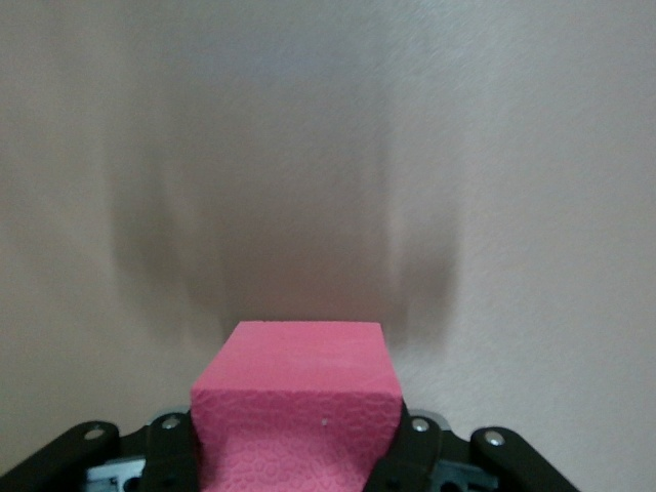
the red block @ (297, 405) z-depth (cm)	11.1
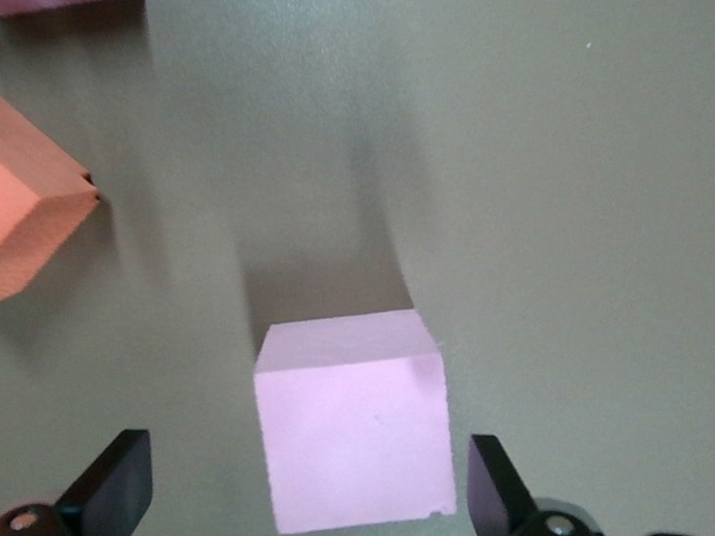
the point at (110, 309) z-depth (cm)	22.8
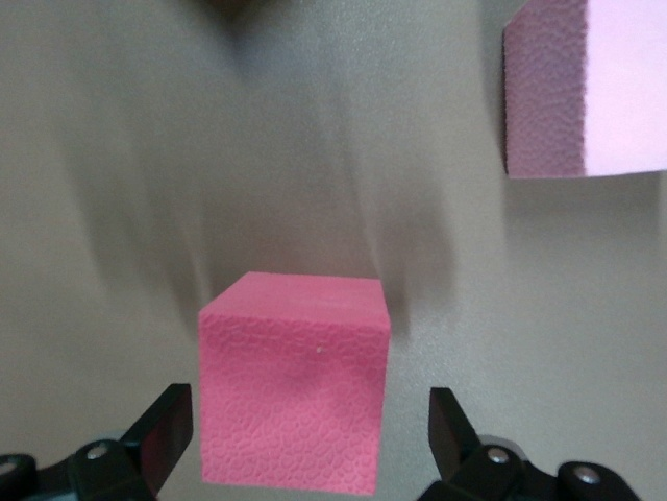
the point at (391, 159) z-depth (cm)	17.0
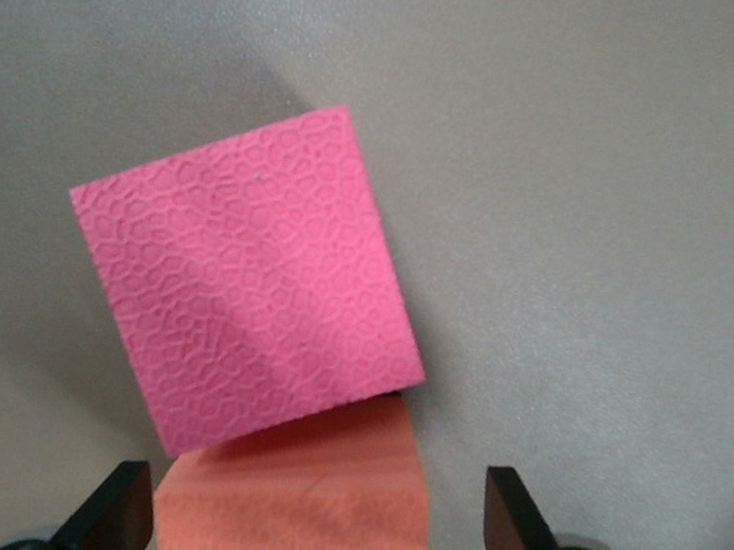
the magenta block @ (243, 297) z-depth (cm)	11.6
